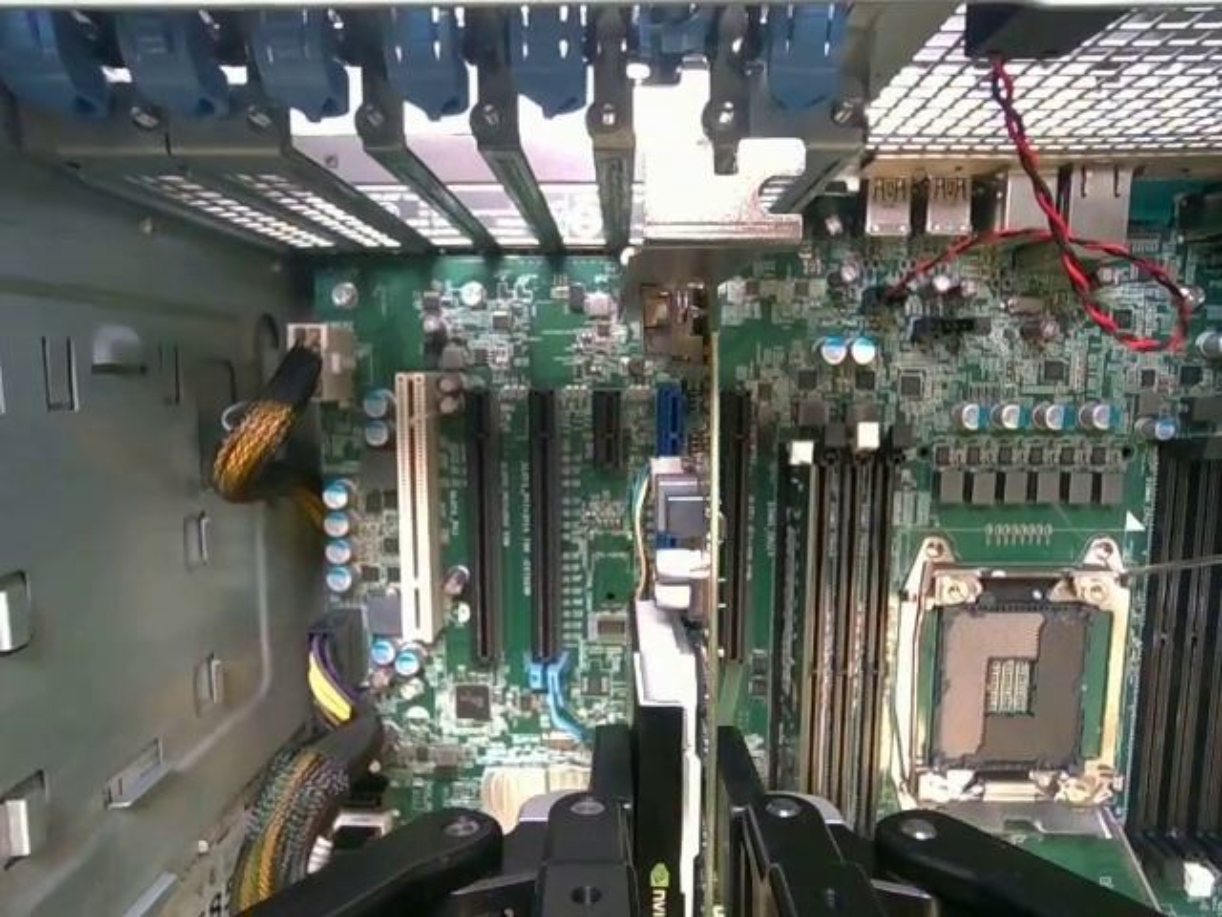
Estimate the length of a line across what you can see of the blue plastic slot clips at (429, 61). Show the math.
True size ≈ 1.1 cm
Edges: (389, 68), (460, 56)
Apparent size = √((460 - 389)² + (68 - 56)²) = 72 px
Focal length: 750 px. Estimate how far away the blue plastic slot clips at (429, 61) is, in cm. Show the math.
Distance from the camera = focal length × true size / apparent size = 750 × 1.1 / 72 = 11.5 cm
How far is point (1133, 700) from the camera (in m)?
0.253
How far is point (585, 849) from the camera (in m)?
0.088
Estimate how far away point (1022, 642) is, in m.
0.248
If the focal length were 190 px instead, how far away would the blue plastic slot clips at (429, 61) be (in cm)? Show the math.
Distance from the camera = focal length × true size / apparent size = 190 × 1.1 / 72 = 2.9 cm
